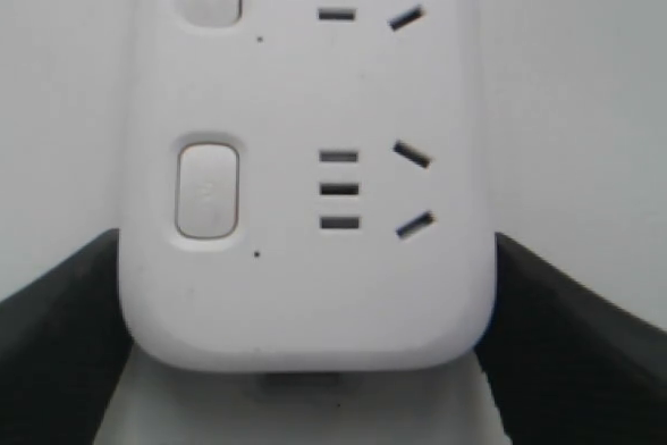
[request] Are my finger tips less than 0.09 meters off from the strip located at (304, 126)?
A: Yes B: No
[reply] A
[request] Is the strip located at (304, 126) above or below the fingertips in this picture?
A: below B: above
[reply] B
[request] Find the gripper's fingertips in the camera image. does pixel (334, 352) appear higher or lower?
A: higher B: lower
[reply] B
